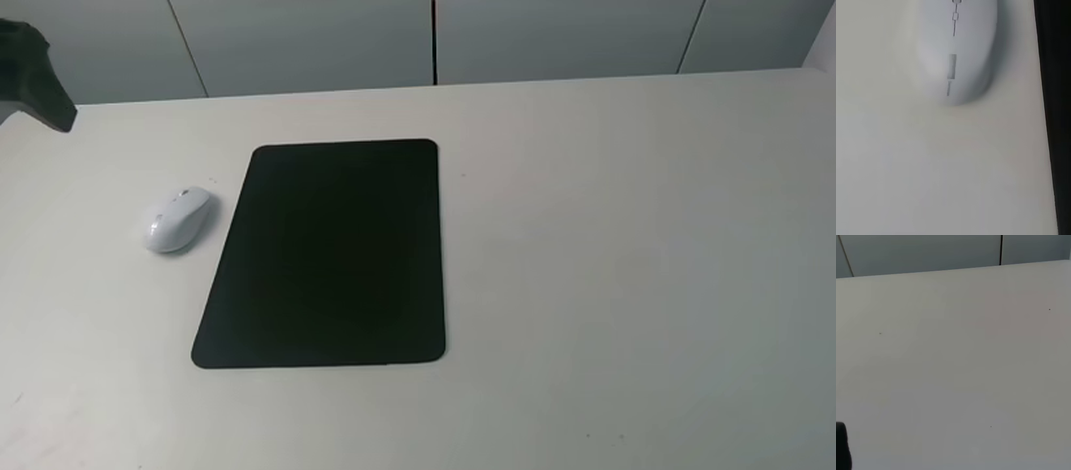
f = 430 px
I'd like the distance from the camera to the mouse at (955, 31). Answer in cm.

30.8 centimetres.

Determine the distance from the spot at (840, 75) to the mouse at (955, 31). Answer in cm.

9.8 centimetres.

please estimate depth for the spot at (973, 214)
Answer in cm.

33.9 centimetres.

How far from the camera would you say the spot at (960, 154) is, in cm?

33.7 centimetres.

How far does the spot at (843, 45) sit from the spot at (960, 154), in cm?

12.6 centimetres.

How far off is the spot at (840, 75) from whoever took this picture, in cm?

33.2 centimetres.

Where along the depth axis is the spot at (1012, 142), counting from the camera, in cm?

33.9 centimetres.

